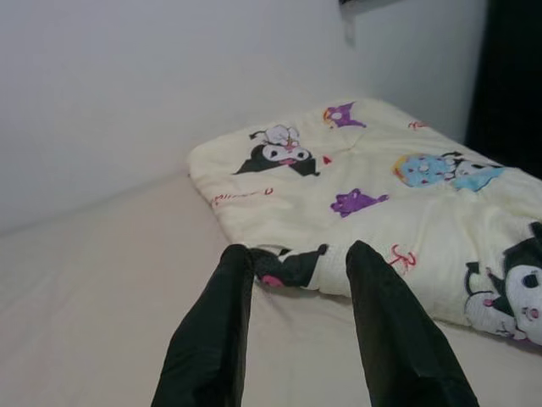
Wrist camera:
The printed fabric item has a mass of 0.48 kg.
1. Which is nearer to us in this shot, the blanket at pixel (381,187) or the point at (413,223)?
The point at (413,223).
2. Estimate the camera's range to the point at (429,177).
Around 727 mm.
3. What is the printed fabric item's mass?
0.48 kg
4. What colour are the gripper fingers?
The gripper fingers are black.
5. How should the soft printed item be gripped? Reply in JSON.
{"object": "soft printed item", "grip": "pinch a fold of fabric near an edge", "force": "gentle", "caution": "lift slowly and avoid snagging the cloth"}
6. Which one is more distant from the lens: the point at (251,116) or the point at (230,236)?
The point at (251,116).
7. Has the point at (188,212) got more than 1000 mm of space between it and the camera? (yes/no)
No.
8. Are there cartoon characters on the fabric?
Yes, there are.
